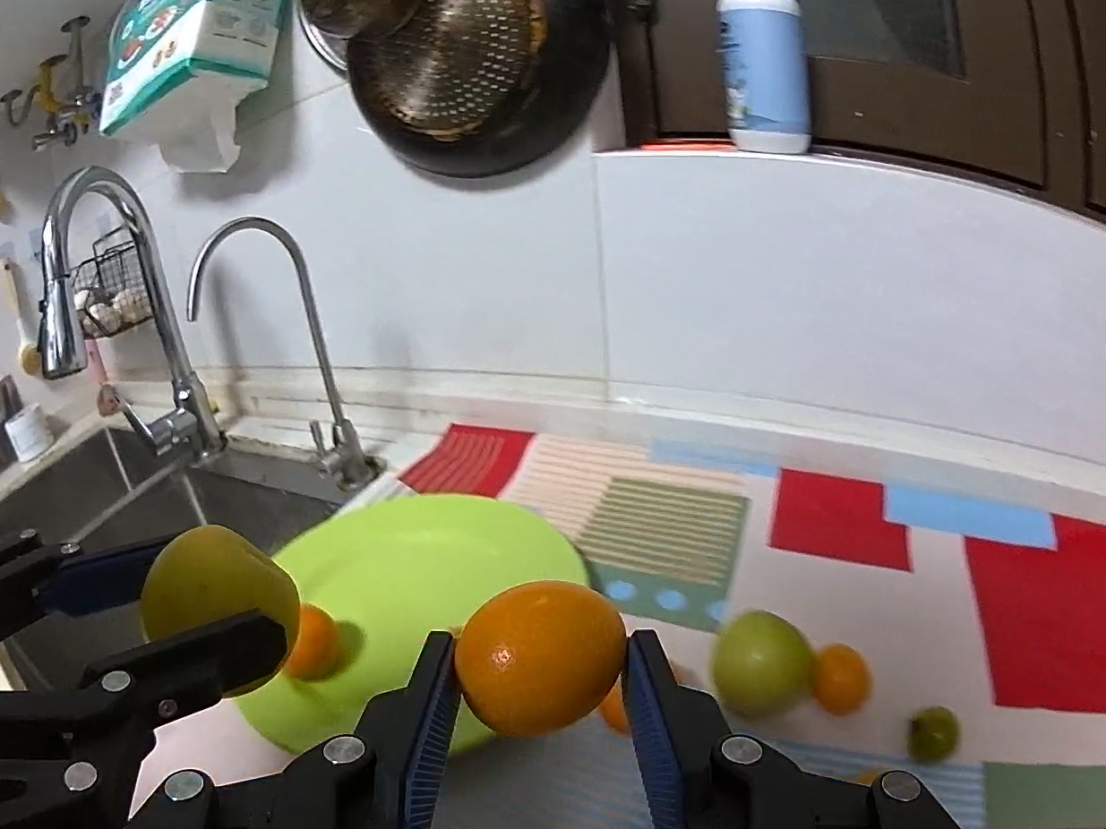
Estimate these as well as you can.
If the orange @ x=540, y=654 and the big green tomato @ x=764, y=658 were both pushed leftward across the camera's view, which of the orange @ x=540, y=654 or the big green tomato @ x=764, y=658 would be in the lead?

The orange.

Suppose someone mistakenly exchanged the positions of the large yellow-green fruit @ x=207, y=577 and the orange @ x=540, y=654. Would the large yellow-green fruit @ x=207, y=577 end up on the right or left of the orange @ x=540, y=654 from this camera's view?

Right.

If both were the same real size, which would look bigger in the photo: the big green tomato @ x=764, y=658 or the orange @ x=540, y=654?

The orange.

Suppose a leash fixed at the camera lets a toy go as far as the large yellow-green fruit @ x=207, y=577 at most. Could the toy get to the big green tomato @ x=764, y=658?

No.

